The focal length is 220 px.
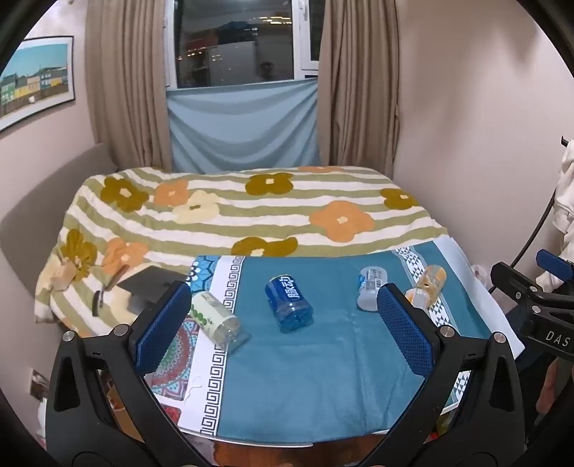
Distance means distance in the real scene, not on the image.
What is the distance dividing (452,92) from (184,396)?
1472 millimetres

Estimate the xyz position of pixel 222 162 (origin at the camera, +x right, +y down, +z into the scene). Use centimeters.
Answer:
(-48.5, -44.6, 162.5)

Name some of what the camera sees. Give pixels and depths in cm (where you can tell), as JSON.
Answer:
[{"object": "teal cloth", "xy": [323, 366], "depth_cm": 30.9}, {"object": "grey-white cup", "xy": [370, 291], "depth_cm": 37.1}, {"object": "green-labelled clear cup", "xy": [215, 318]}, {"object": "yellow cup", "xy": [429, 284], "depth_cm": 36.3}, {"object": "blue cup", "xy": [289, 303], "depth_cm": 35.8}, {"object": "flowered striped blanket", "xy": [251, 212], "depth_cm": 102.1}]

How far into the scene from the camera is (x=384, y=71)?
1158 millimetres

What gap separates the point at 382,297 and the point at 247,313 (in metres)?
0.355

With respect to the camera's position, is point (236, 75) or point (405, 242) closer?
point (405, 242)

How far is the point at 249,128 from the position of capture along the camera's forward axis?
150.5 cm

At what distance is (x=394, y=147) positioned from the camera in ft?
4.626

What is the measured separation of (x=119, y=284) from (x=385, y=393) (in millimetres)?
756

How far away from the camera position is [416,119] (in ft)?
3.634

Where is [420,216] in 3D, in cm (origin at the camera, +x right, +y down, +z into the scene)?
(63.2, -2.0, 89.7)

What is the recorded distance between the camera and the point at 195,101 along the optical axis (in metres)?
1.324

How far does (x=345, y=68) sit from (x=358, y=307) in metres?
1.419

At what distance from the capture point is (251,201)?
109.0 centimetres

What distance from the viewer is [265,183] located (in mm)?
1219

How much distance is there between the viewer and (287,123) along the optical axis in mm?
1513

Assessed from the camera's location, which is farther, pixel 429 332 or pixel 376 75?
pixel 376 75

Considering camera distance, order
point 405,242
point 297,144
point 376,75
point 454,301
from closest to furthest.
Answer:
point 454,301
point 405,242
point 376,75
point 297,144
